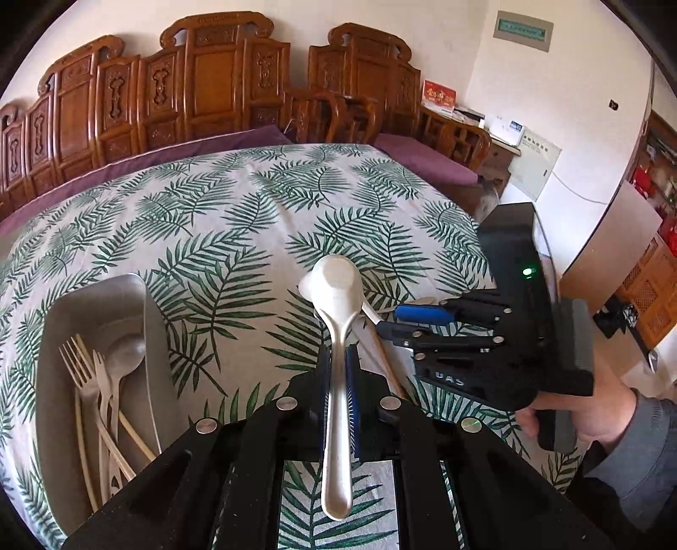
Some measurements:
The white ceramic soup spoon at <334, 288> and pixel <389, 202>: which one is nearer to the camera?
=> white ceramic soup spoon at <334, 288>
Estimate how far from the lens pixel <478, 405> is. Use inches. Number only.
=> 8
If I'm looking through this camera, how far away is pixel <407, 377>, in inches? Number only.
=> 8
Let me know the depth of pixel <228, 303>. Use inches. Number only.
=> 9
Are the camera and pixel <347, 147> separated by more than 10 inches? Answer yes or no.
=> Yes
So how far away from us is pixel <418, 105> in this picture, in inches? Number only.
=> 49
